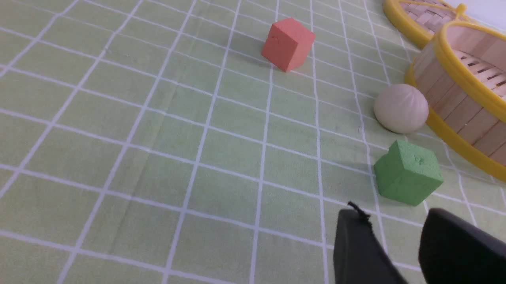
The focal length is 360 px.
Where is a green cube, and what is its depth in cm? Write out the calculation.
Pixel: (408, 172)
Endpoints: (398, 201), (418, 146)
Span in the image = sqrt((418 - 398)**2 + (201 - 146)**2) = 59 px
Actual span ~ 4.7 cm
Depth = focal length * actual span / span in the image = 360 * 4.7 / 59 = 28.7 cm
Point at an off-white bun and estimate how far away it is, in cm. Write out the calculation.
Pixel: (400, 108)
Endpoints: (379, 93), (423, 124)
Span in the image = sqrt((423 - 379)**2 + (124 - 93)**2) = 54 px
Actual span ~ 5.1 cm
Depth = focal length * actual span / span in the image = 360 * 5.1 / 54 = 34.0 cm
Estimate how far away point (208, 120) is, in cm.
27.8
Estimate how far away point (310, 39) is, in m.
0.35
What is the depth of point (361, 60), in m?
0.43
